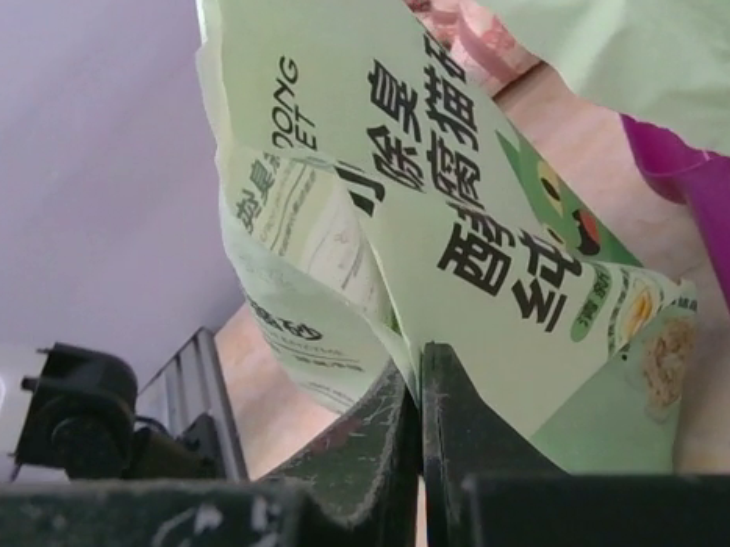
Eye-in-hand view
What is the distance between the camera and the spot at column 44, row 322?
About 79.6 cm from the camera.
Which is the more distant of the spot at column 118, row 208 and the spot at column 402, row 369?
Looks like the spot at column 118, row 208.
Depth estimate for the spot at column 422, row 257, please.
Estimated at 14.5 cm.
So how far away from us is the spot at column 374, row 130 in this picture?
It's 15.5 cm away.
Please verify whether the lens is less than 100 cm from the spot at column 130, row 233. Write 1 for yes and 0 for no.
1
Tell me the distance between the spot at column 422, row 257 and the spot at column 374, row 130.
Around 3.3 cm, point to point.
what depth is the spot at column 78, row 24 at
72.2 cm or so.
